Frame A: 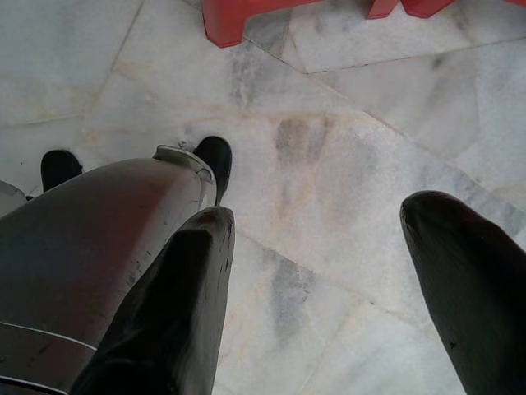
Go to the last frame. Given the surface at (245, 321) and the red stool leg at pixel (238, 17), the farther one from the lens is the surface at (245, 321).
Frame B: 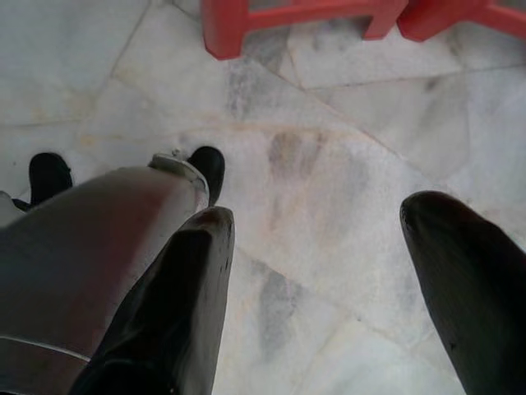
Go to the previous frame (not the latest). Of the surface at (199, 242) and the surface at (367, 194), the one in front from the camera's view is the surface at (199, 242).
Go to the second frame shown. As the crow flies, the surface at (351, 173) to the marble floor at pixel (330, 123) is 10.7 cm.
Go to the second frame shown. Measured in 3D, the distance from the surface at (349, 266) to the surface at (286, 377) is 28.0 cm.
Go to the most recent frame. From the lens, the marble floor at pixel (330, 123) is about 63.9 cm away.
